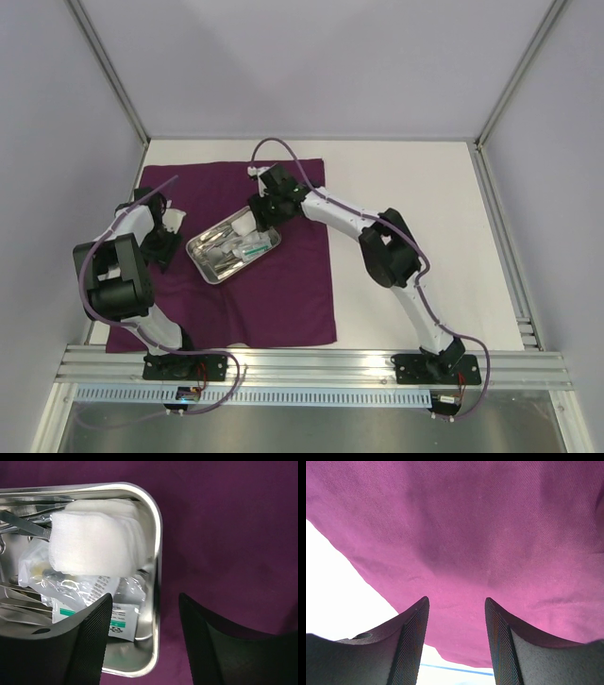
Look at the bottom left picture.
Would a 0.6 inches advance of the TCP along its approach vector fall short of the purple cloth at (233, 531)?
yes
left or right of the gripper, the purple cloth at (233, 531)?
right
